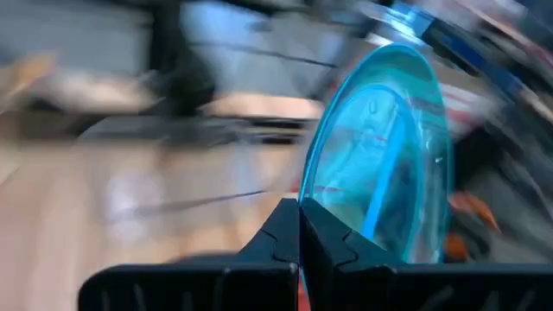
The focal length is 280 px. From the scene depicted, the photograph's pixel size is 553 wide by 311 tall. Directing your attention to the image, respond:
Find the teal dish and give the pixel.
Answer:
(390, 148)

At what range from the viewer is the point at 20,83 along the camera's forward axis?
20.71 inches

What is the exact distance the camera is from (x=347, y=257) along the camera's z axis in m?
0.061

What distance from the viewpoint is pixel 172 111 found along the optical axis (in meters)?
0.506

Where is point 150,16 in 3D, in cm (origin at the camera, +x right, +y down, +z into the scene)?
(-20.5, -23.2, 45.8)

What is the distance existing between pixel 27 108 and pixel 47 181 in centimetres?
17.0

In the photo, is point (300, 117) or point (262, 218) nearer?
point (262, 218)

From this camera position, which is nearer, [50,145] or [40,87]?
[50,145]

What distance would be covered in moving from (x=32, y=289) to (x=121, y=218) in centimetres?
12.5

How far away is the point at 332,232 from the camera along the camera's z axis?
0.242 ft

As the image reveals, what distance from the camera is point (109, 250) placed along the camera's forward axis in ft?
1.263

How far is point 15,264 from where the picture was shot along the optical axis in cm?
33.9

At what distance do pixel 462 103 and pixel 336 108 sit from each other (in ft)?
1.147

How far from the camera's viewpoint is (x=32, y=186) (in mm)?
409

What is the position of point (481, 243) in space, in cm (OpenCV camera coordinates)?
(83.8, 34.9, 111.8)

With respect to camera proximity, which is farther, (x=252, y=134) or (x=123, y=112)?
(x=252, y=134)

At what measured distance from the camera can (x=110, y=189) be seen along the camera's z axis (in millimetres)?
446

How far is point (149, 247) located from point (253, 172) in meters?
0.245
